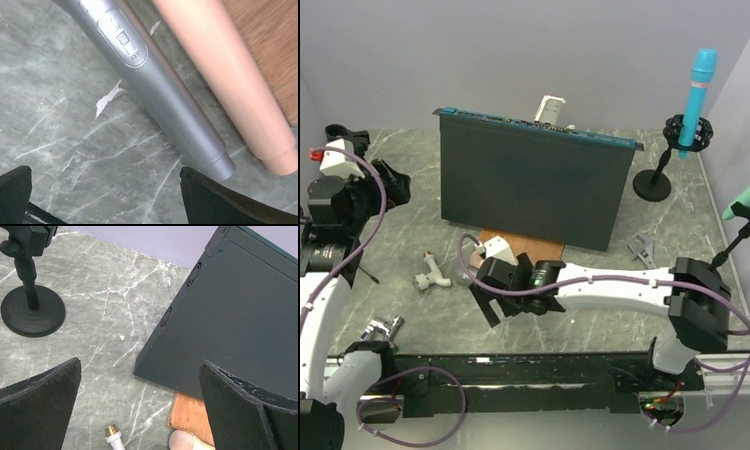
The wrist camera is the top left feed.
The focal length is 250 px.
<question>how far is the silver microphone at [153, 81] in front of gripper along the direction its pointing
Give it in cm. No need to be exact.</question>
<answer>6</answer>
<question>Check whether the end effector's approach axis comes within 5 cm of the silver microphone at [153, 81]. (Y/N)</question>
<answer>Y</answer>
